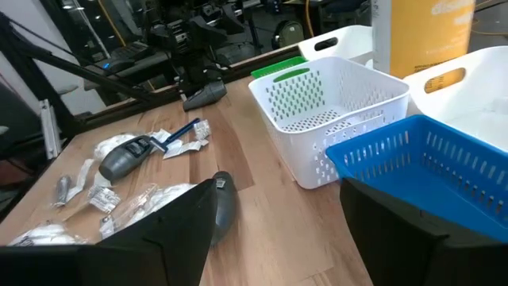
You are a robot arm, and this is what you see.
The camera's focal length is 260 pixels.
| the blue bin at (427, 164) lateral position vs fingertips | 7 inches right |
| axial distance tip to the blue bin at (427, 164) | 6 inches |
